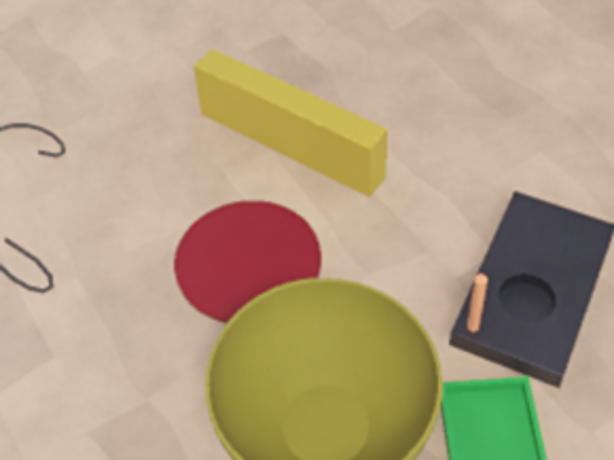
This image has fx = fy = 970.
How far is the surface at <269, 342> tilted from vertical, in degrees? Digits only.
34
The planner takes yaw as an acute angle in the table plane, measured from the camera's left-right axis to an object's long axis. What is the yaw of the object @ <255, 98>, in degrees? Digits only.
34
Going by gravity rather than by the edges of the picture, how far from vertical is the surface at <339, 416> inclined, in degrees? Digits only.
90
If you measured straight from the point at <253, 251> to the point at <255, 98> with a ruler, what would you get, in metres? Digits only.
0.104
